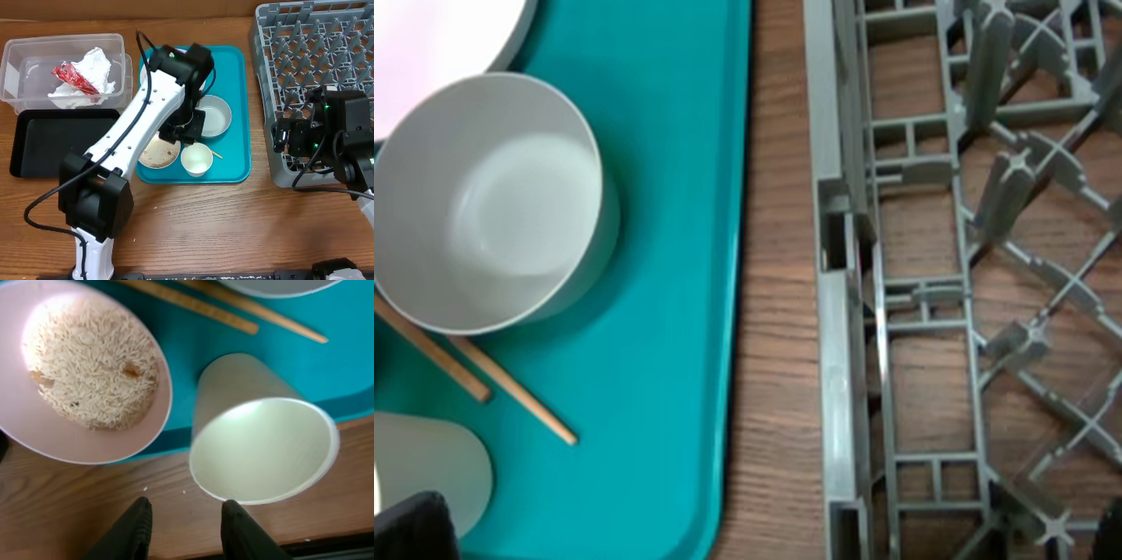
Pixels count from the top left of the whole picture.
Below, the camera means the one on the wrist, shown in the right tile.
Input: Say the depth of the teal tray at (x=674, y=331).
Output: roughly 31.2 cm
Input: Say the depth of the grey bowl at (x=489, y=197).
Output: roughly 34.4 cm
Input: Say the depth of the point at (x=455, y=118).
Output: roughly 32.0 cm
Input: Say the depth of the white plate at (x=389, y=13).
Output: roughly 39.0 cm
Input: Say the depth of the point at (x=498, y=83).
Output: roughly 30.8 cm
